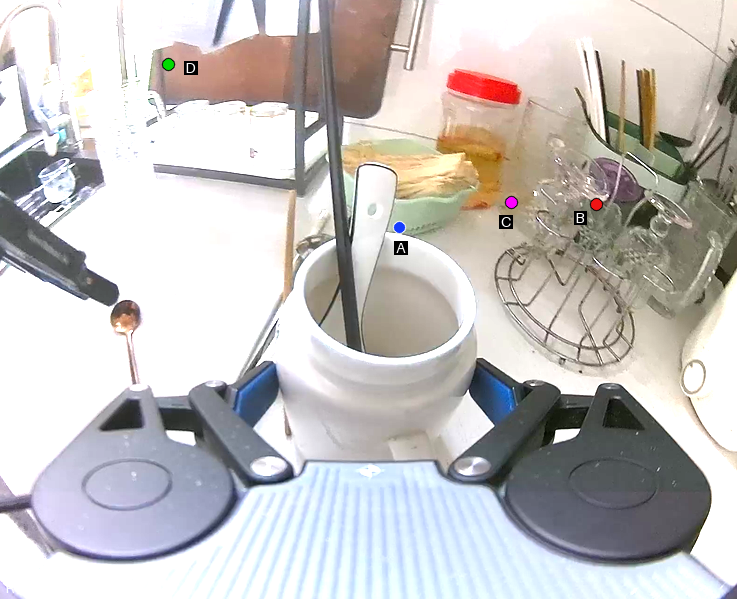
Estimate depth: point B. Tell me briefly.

From the lens, point B is about 0.249 metres away.

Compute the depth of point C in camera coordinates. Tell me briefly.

From the lens, point C is about 0.413 metres away.

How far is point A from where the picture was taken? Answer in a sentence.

The estimated depth of point A from the camera is 0.325 metres.

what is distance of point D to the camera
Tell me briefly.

The scene depth at point D is 0.370 metres.

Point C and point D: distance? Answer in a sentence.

The real-world distance between point C and point D is approximately 0.546 metres.

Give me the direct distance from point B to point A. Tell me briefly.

From point B to point A it is 0.189 metres.

